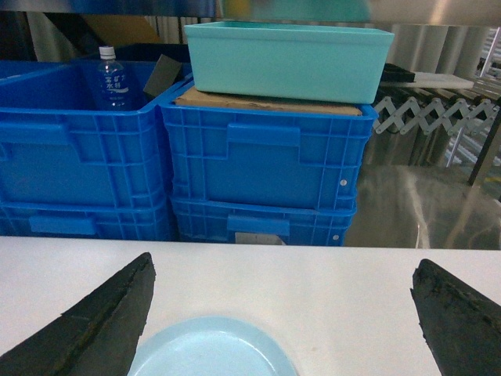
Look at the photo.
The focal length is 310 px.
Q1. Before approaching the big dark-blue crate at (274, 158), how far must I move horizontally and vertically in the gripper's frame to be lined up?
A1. 0.5 inches right and 4.7 inches down

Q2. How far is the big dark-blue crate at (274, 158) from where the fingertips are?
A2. 15.0 inches

